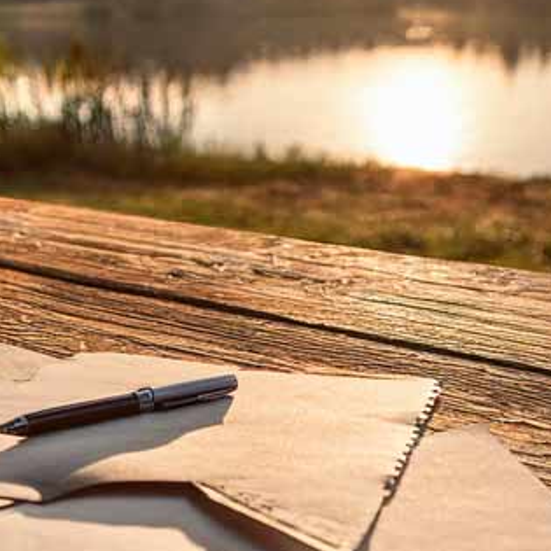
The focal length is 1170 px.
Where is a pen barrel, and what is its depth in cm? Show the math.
Location: (84, 413)
Edges: (27, 425), (137, 401)
Size in pixels = √((137 − 27)² + (425 − 401)²) = 113 px
Real size ≈ 5.8 cm
Depth = focal length × real size ÷ size in pixels = 1170 × 5.8 ÷ 113 = 60.1 cm
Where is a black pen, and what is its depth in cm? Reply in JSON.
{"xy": [119, 406], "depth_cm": 61.3}
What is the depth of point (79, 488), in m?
0.54
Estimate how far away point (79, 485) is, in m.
0.54
